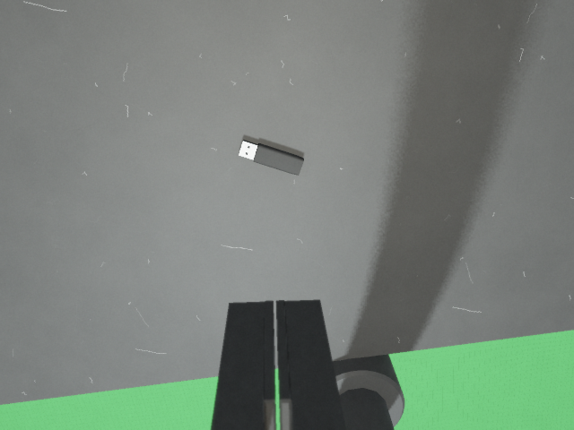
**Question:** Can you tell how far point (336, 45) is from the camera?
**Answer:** Approx. 32.3 cm.

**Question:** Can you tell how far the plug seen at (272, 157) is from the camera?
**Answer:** Approx. 34.3 cm.

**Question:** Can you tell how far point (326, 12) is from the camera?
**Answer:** Approx. 31.5 cm.

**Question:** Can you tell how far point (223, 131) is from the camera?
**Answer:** Approx. 34.3 cm.

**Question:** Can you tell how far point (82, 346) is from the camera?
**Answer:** Approx. 41.2 cm.

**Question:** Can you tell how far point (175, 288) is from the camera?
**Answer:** Approx. 39.3 cm.

